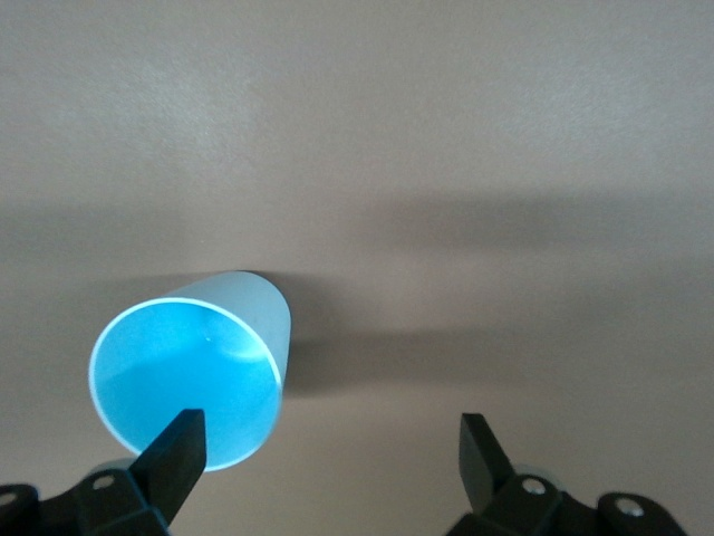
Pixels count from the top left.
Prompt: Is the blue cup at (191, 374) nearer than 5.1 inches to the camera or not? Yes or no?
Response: no

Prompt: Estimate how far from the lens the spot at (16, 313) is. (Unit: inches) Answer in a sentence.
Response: The camera is 9.7 inches from the spot at (16, 313).

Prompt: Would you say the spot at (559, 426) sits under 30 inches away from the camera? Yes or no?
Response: yes

